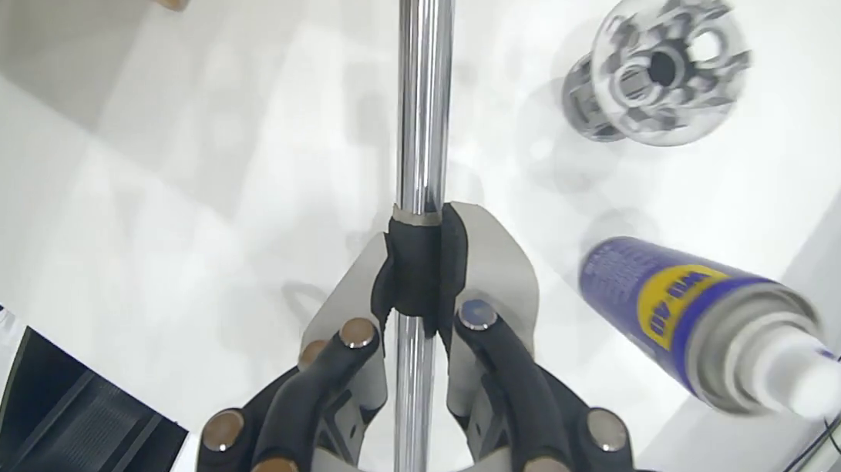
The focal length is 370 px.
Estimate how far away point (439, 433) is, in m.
0.22
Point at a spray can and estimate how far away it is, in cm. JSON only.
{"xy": [734, 335], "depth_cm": 10.3}
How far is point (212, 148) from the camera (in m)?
0.20
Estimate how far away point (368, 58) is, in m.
0.19
